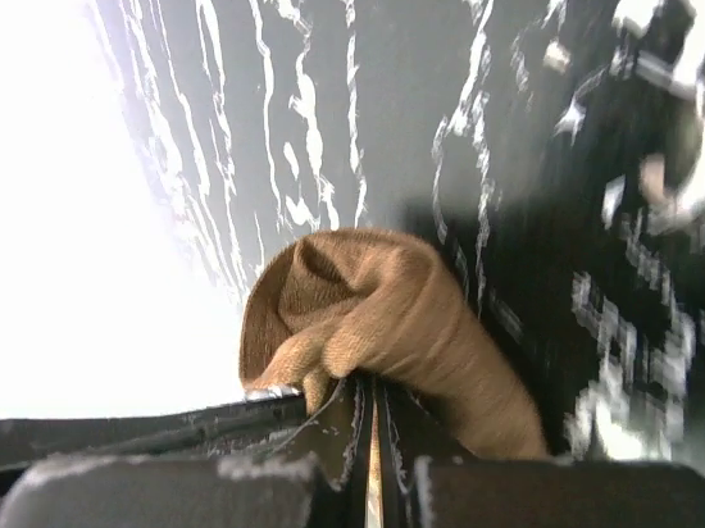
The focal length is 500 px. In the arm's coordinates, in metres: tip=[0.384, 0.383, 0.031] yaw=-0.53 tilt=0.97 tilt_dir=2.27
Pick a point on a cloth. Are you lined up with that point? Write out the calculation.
Cloth: pixel (317, 333)
Going straight down, the gripper lands at: (374, 366)
Offset right in the image ≈ 0.009 m (measured in the arm's xy plane; from this camera angle, the point appears left of the landing spot)
Offset up in the image ≈ 0.028 m
Image right, in the arm's axes = (cos(yaw), sin(yaw)) = (cos(-0.53), sin(-0.53)) = (0.863, -0.506)
Image up, in the arm's axes = (-sin(yaw), cos(yaw)) = (0.506, 0.863)
Move = offset right × image right + offset up × image up = 0.009 × (0.863, -0.506) + 0.028 × (0.506, 0.863) = (0.022, 0.020) m
New position = tip + move = (0.384, 0.383) + (0.022, 0.020) = (0.406, 0.403) m
Length of the move = √(0.022² + 0.020²) = 0.030 m
Lined up (within 0.02 m)? 0.030 ≥ 0.02, so no
